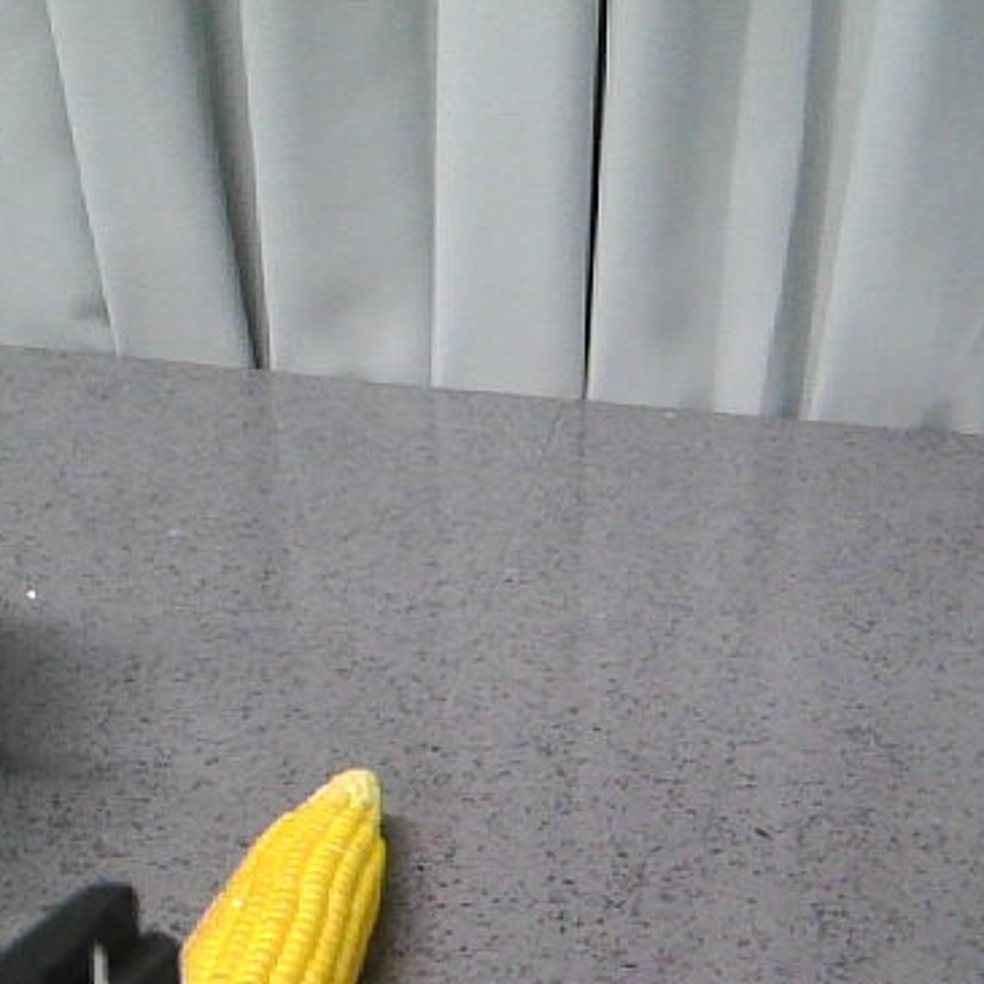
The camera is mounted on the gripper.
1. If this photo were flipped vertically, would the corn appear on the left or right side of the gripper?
left
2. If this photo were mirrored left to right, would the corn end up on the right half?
yes
